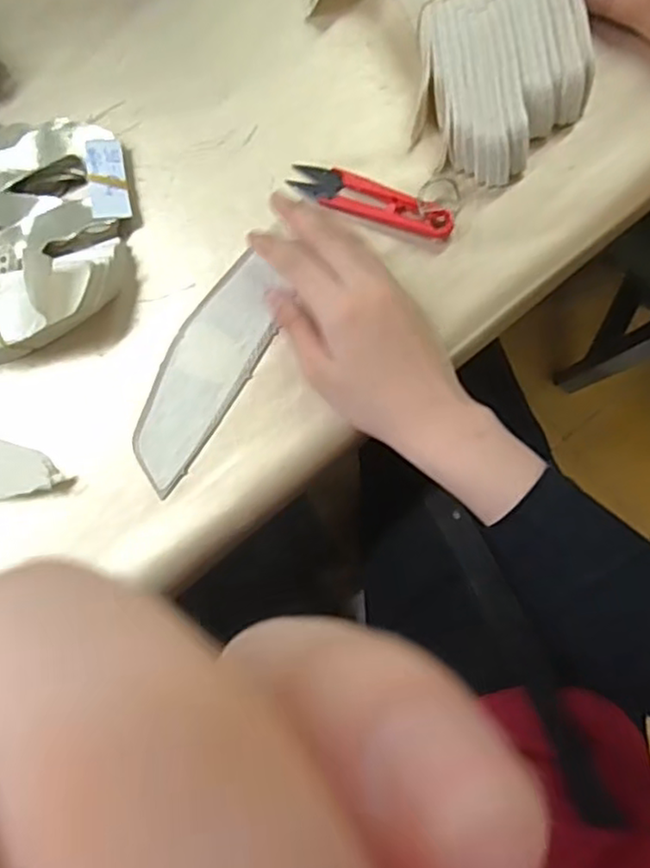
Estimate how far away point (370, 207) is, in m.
0.405
